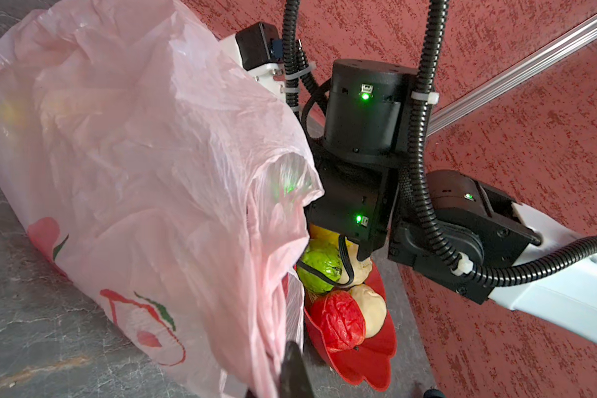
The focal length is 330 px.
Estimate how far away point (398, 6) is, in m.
0.662
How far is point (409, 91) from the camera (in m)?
0.223
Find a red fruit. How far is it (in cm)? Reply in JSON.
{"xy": [336, 314], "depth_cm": 41.7}
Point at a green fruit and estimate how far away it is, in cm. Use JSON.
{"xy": [323, 257], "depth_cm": 44.8}
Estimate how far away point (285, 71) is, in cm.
26.7
